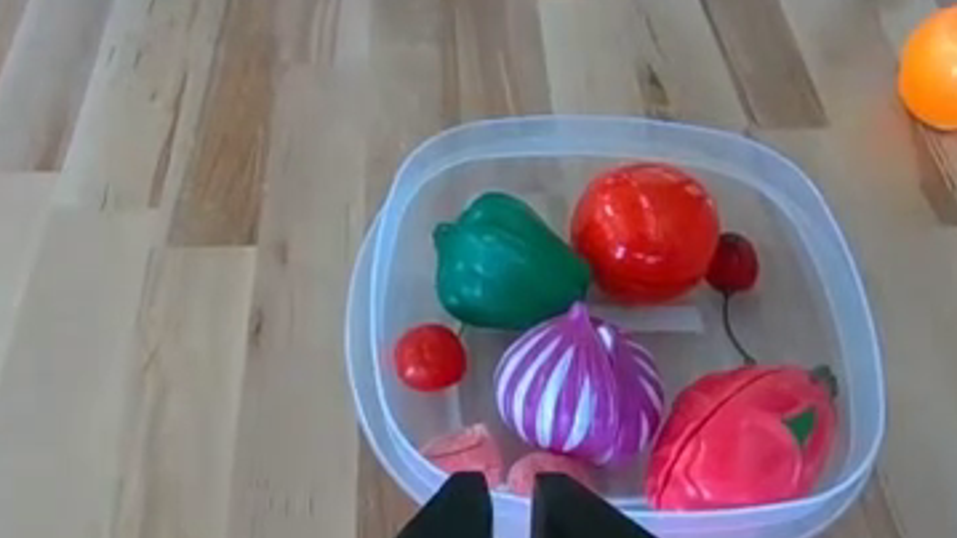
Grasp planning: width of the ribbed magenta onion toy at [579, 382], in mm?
Around 55 mm across.
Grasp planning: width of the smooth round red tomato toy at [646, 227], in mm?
Around 53 mm across.
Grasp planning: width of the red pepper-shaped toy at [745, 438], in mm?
Around 54 mm across.
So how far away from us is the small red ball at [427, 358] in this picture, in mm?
Approximately 316 mm.
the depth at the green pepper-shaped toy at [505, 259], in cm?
I'd say 30.8 cm.
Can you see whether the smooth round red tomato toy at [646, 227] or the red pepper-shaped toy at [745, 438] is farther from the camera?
The farther one is the smooth round red tomato toy.
